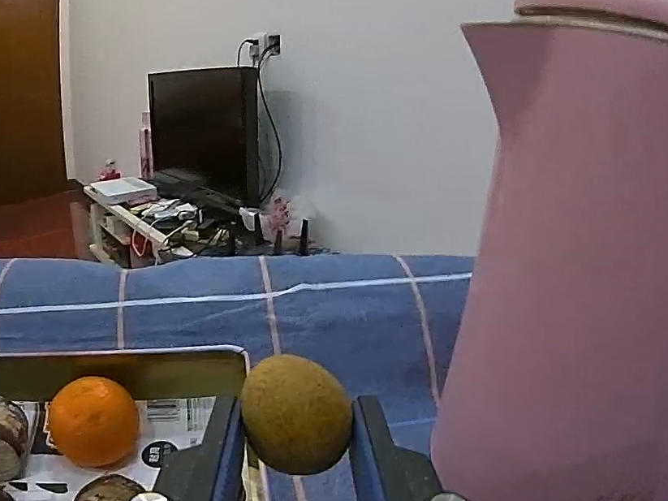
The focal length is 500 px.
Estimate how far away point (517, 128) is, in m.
0.15
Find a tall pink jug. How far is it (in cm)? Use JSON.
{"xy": [620, 276], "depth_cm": 12.6}
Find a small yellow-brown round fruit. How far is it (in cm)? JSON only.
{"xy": [297, 426], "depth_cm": 10.7}
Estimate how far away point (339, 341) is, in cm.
28.7
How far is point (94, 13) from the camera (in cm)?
303.6
